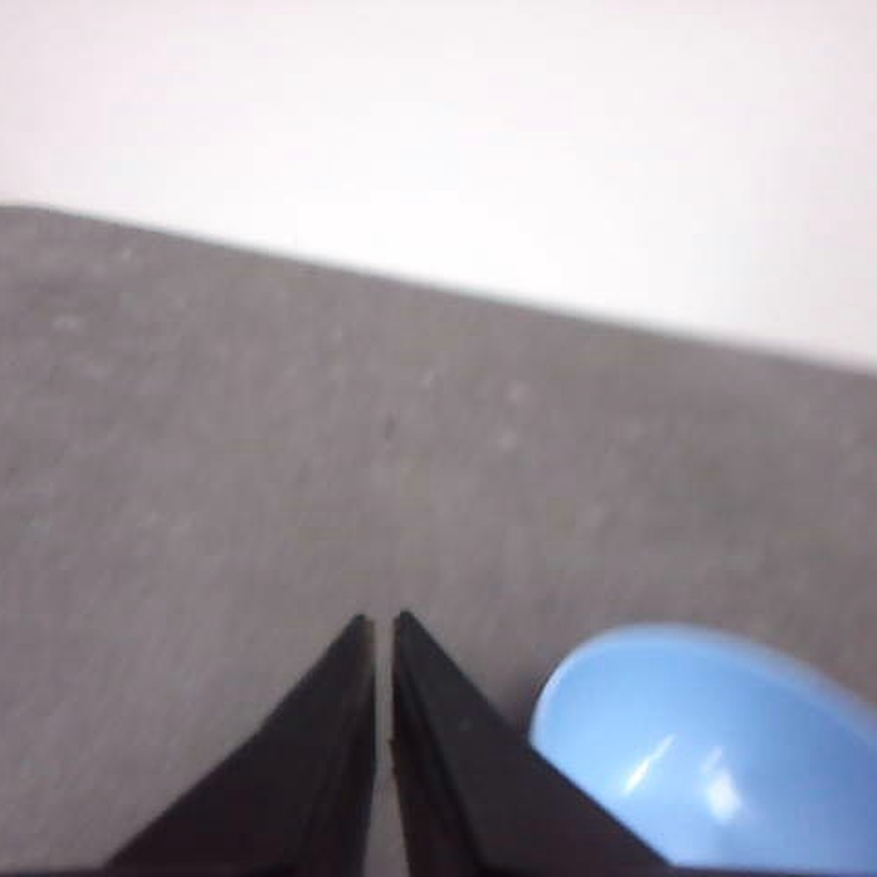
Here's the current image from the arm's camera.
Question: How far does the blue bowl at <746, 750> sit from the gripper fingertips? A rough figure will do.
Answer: 9 in

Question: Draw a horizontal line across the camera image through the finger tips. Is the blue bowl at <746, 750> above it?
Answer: no

